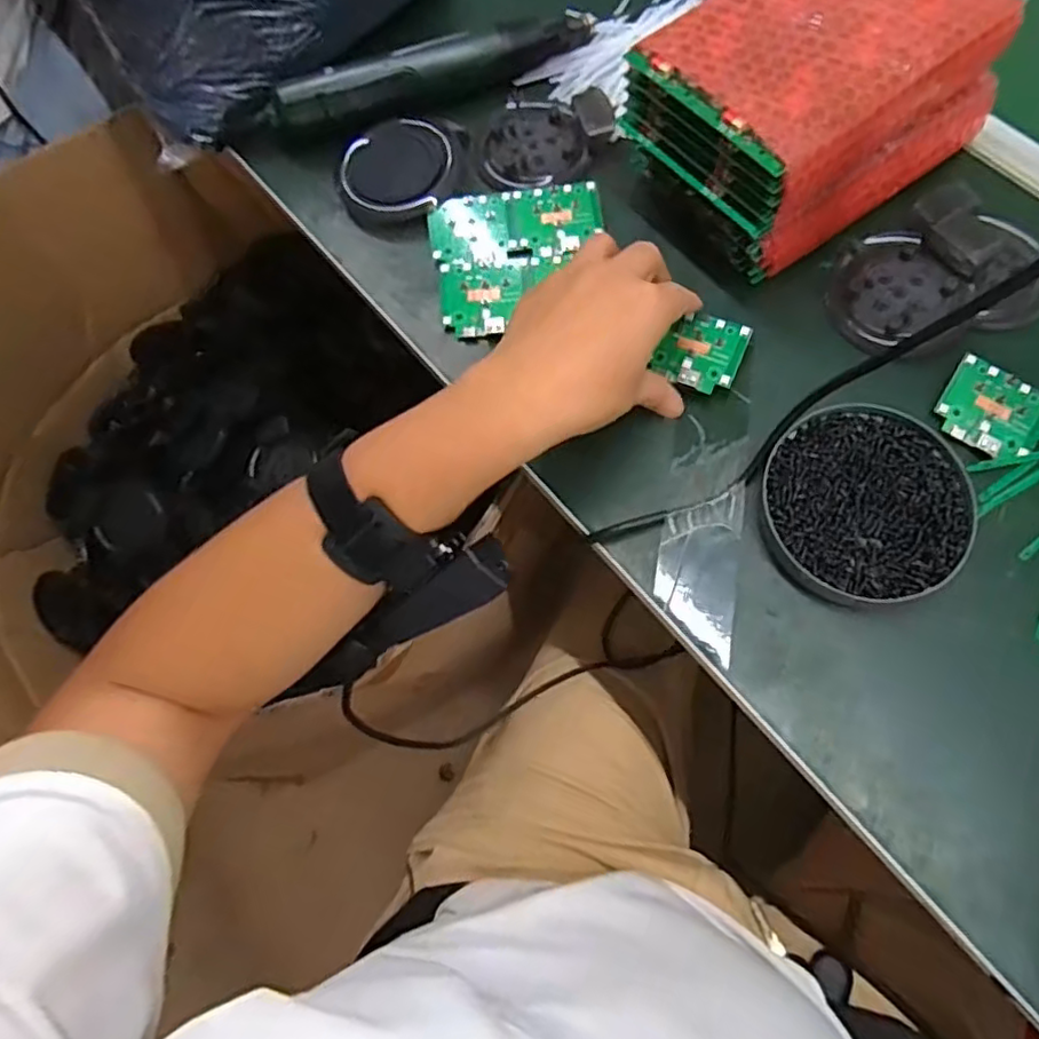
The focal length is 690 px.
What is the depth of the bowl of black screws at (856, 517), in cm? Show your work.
Opposite edges: (759, 505), (977, 505)
Real span across the line of sight ≈ 12.2 cm
Apparent span = 977 - 759 = 218 px
Depth = focal length * real span / apparent span = 690 * 12.2 / 218 = 38.6 cm
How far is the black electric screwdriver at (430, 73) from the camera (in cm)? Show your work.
Opposite edges: (266, 114), (594, 32)
Real span across the line of sight ≈ 24.7 cm
Apparent span = sqrt((594 - 266)^2 + (114 - 32)^2) = 338 px
Depth = focal length * real span / apparent span = 690 * 24.7 / 338 = 50.4 cm
